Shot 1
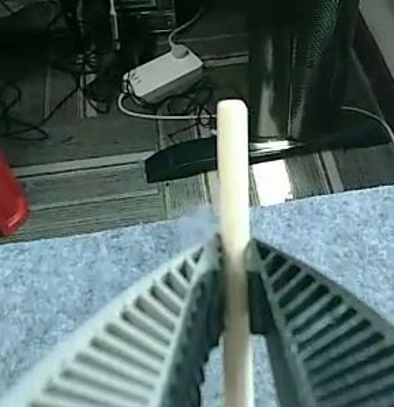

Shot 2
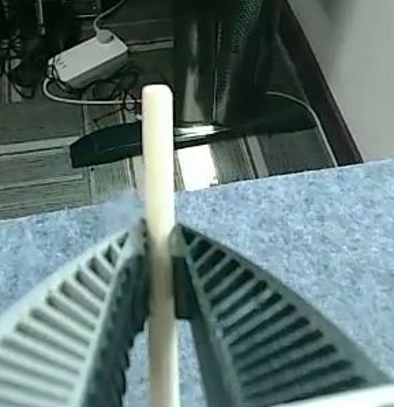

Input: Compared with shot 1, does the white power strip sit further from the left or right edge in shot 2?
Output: Right.
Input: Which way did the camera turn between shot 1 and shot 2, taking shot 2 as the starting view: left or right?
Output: Left.
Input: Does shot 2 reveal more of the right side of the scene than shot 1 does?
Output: Yes.
